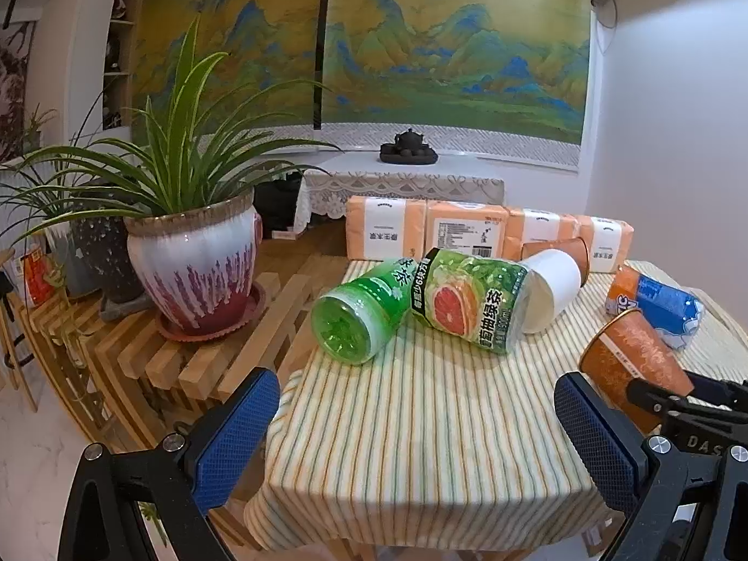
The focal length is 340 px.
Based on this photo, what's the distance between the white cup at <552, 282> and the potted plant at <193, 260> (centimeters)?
about 34.5 cm
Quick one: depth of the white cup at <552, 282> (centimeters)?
about 31.3 cm
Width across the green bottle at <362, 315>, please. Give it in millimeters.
about 61 mm
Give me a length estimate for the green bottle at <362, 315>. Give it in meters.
about 0.096 m
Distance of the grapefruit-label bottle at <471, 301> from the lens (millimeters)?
about 280 mm
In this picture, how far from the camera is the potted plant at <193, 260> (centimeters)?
about 25.9 cm
